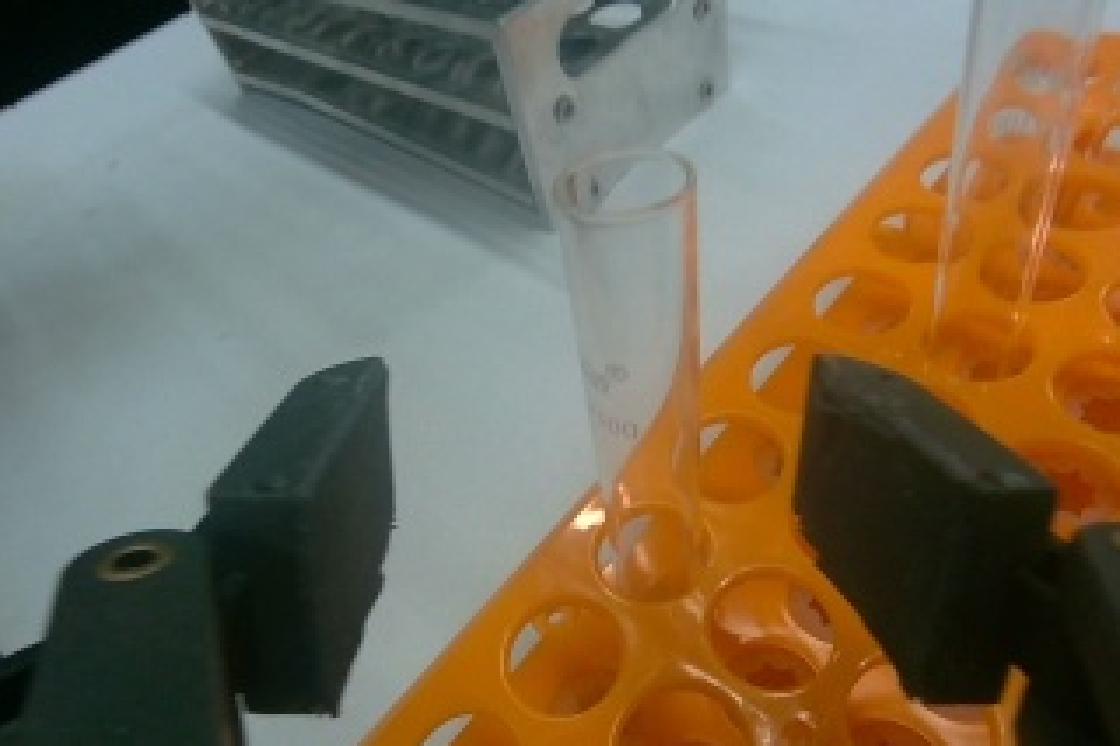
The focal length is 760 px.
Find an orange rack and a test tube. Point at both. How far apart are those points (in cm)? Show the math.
Orange rack: pixel (617, 716), depth: about 11.0 cm
Test tube: pixel (649, 390), depth: about 9.7 cm
Gap across the image: about 4.7 cm
Depth gap = 11.0 - 9.7 = 1.3 cm
Straight-line distance = sqrt(gap across the image^2 + depth gap^2) = sqrt(4.7^2 + 1.3^2) = 4.9 cm
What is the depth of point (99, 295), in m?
0.31
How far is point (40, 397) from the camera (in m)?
0.28
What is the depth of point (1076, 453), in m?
0.12
